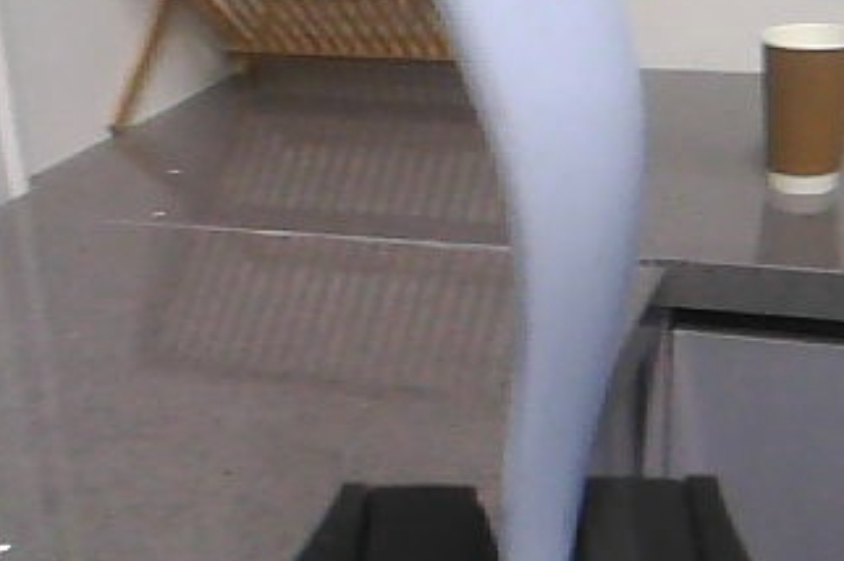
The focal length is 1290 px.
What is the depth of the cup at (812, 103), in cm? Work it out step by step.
Physical size ≈ 14.8 cm
Endpoints: (812, 24), (812, 192)
Size in the image = 192 − 24 = 168 px
Depth = focal length × physical size ÷ size in the image = 1290 × 14.8 ÷ 168 = 113.6 cm
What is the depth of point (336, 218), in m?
1.11
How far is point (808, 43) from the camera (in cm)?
112.1
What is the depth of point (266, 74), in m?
1.59
